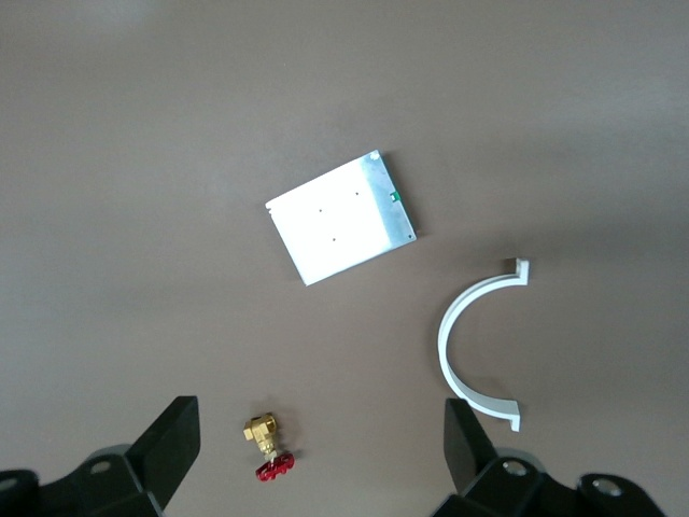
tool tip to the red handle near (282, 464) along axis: 34.5 cm
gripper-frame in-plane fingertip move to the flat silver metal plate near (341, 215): Right 0.4 cm, then up 8.7 cm
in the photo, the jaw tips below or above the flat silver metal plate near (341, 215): Below
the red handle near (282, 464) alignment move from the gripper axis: Left 7.3 cm, then down 22.5 cm
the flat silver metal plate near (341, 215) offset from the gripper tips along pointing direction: 27.2 cm
